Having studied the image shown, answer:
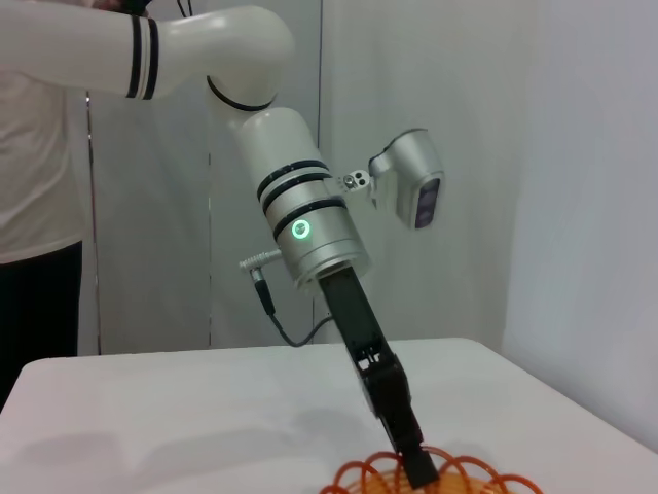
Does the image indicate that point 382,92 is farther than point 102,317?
No

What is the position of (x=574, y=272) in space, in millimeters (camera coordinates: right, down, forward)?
(297, 29, 782)

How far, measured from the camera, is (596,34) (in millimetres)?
740

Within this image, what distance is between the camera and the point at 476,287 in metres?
1.185

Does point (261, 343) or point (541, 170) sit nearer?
point (541, 170)

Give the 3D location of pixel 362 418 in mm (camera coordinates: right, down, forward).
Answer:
(28, 177, 650)

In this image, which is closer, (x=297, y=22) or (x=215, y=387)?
(x=215, y=387)

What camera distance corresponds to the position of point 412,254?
1449mm

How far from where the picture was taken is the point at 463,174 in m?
1.222

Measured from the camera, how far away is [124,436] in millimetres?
575

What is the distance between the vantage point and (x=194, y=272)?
2.029 meters

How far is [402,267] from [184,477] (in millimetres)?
1031

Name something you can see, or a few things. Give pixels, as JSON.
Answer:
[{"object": "white shirt", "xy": [41, 154]}]

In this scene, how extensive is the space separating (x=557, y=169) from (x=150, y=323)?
153.0 centimetres

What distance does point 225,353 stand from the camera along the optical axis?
0.803 metres

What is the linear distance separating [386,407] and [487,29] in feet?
2.921

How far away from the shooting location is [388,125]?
1556mm

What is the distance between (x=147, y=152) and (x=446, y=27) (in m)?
1.037
